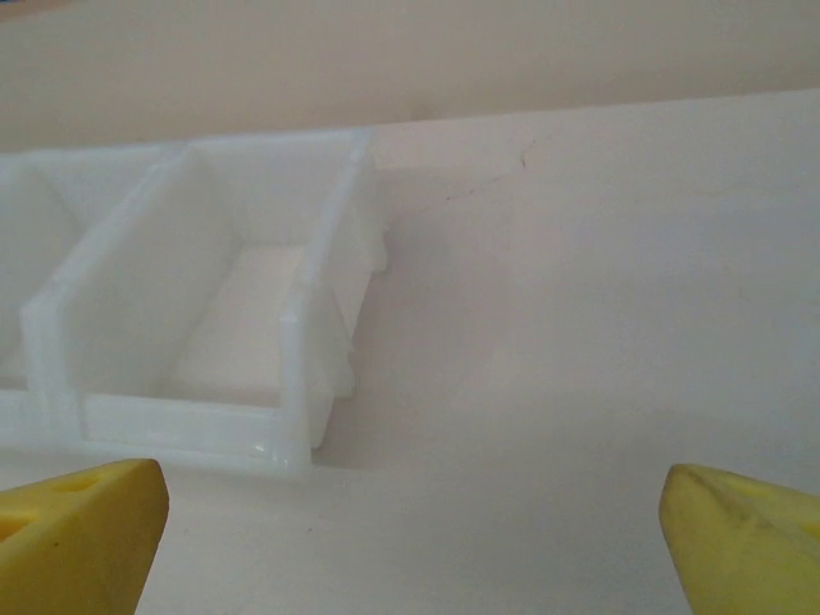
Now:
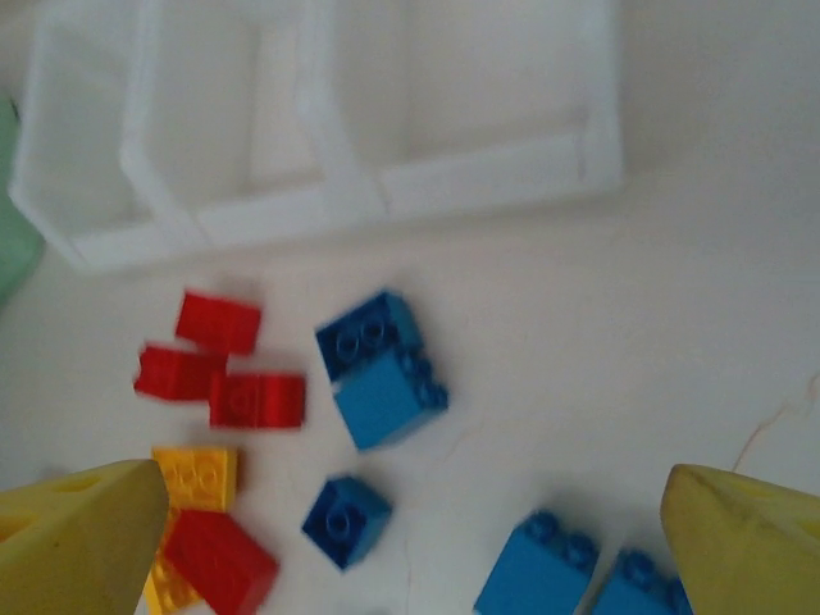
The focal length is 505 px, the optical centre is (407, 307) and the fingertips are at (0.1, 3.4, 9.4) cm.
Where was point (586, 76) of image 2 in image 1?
[279, 359]
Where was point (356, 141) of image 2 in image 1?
[72, 359]
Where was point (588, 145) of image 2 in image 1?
[276, 426]
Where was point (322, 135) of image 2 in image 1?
[36, 342]
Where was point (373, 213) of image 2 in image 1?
[68, 435]
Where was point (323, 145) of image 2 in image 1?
[35, 352]
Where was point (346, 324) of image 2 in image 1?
out of view
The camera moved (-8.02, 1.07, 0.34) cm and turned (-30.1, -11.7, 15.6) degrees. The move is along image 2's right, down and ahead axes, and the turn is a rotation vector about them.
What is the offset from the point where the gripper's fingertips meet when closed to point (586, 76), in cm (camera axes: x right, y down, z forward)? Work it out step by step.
Same point in image 1: (279, 359)
Lens distortion: small
Corrected for the turn = (279, 359) rotated by (30.1, 11.7, -15.6) degrees = (362, 106)
Shift in x = 362 - 586 = -224 px
Pixels from centre = 362 - 407 = -45 px
Depth = (focal length * move right - pixels from centre * move ahead) / shift = (505 * (-8.02) - (-45) * 0.34) / (-224) = (-4050.1 - (-15.3)) / (-224) = -4034.8 / (-224) = 18.0 cm
Right of the camera = (x - centre x) * depth / focal length = (586 - 407) * 18.0 / 505 = 6.4 cm
Down from the camera = (y - centre y) * depth / focal length = (76 - 307) * 18.0 / 505 = -8.2 cm
Offset = (right, down, depth) - fingertips = (6.4, -8.2, 18.0) - (0.1, 3.4, 9.4) = (6.3, -11.6, 8.6) cm
If I closed now, would that point be between the fingertips? no
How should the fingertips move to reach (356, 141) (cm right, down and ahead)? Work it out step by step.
Same point in image 1: (72, 359)
Lens distortion: small
Corrected for the turn = (72, 359) rotated by (30.1, 11.7, -15.6) degrees = (183, 166)
Shift in x = 183 - 356 = -173 px
Pixels from centre = 183 - 407 = -224 px
Depth = (focal length * move right - pixels from centre * move ahead) / shift = (505 * (-8.02) - (-224) * 0.34) / (-173) = (-4050.1 - (-76.16)) / (-173) = -3973.94 / (-173) = 23.0 cm
Right of the camera = (x - centre x) * depth / focal length = (356 - 407) * 23.0 / 505 = -2.3 cm
Down from the camera = (y - centre y) * depth / focal length = (141 - 307) * 23.0 / 505 = -7.6 cm
Offset = (right, down, depth) - fingertips = (-2.3, -7.6, 23.0) - (0.1, 3.4, 9.4) = (-2.4, -11.0, 13.6) cm
If I closed now, would that point be between the fingertips? no
